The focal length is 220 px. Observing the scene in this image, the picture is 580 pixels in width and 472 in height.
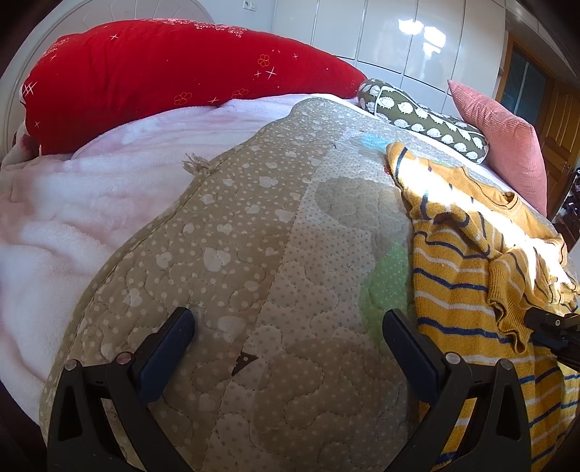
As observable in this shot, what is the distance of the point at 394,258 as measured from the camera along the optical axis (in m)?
0.152

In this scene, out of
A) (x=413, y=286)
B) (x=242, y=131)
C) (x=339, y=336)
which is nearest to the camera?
(x=339, y=336)

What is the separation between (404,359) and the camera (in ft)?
0.256

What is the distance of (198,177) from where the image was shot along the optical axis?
0.584ft

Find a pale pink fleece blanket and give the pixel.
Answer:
(72,218)

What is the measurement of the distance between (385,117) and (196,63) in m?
0.434

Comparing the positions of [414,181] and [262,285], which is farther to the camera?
[414,181]

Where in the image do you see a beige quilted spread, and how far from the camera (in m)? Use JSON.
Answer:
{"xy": [235, 254], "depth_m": 0.134}

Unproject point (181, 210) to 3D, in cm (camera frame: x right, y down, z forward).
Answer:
(-7.9, -2.5, 15.2)

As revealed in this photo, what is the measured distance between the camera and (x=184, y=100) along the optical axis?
341 mm

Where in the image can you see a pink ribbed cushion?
(507, 145)

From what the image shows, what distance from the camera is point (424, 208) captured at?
0.541 feet

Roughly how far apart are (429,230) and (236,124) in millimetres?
322

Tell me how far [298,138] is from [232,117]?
16.6 centimetres

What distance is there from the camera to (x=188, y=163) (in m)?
0.186

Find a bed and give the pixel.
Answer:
[54, 327]

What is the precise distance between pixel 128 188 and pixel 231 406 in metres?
0.203

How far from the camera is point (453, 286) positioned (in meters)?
0.133

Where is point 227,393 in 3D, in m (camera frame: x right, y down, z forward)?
(-0.026, 0.063, 0.077)

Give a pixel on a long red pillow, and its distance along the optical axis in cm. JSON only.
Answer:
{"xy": [163, 76], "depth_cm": 26.9}

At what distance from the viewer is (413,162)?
0.229 metres

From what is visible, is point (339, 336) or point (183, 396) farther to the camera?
point (339, 336)
